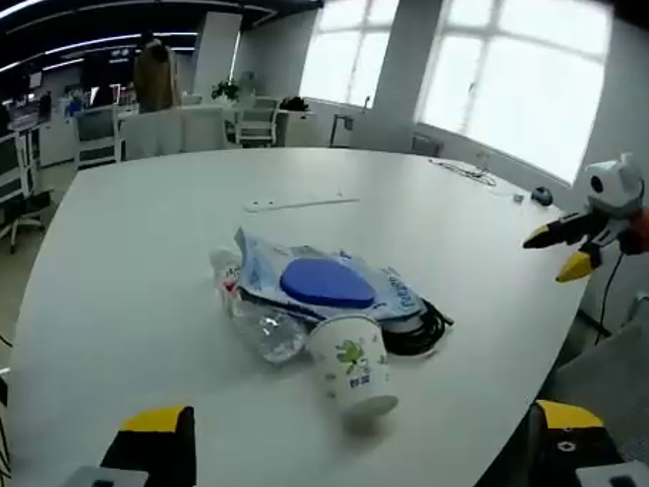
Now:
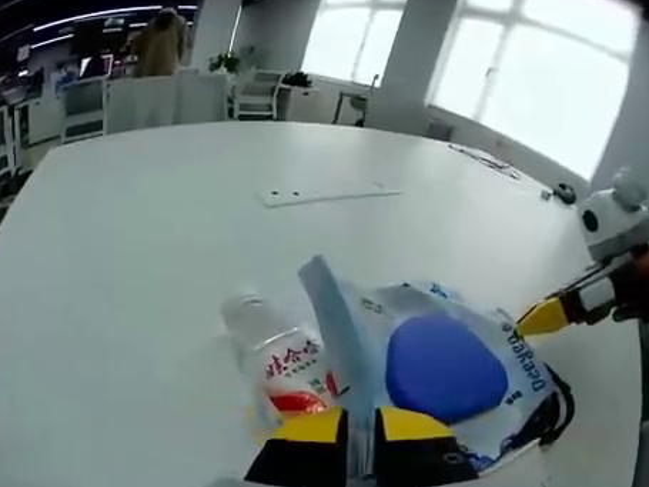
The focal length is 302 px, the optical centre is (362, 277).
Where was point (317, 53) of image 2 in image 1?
[312, 77]
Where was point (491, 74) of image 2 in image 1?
[473, 89]
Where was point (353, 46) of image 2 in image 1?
[345, 69]
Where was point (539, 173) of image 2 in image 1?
[519, 179]
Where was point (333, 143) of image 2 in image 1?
[309, 163]
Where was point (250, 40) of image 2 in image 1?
[250, 66]
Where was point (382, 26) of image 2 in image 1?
[372, 48]
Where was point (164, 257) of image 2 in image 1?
[178, 241]
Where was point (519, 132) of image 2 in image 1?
[503, 142]
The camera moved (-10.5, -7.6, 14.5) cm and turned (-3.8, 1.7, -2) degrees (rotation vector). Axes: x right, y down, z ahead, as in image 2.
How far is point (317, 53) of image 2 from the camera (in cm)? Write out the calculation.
In image 1: (312, 77)
Lens distortion: too large to triangulate
Estimated depth ≈ 342.4 cm
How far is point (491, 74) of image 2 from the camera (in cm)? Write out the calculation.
In image 1: (473, 89)
Lens distortion: too large to triangulate
Estimated depth ≈ 205.5 cm
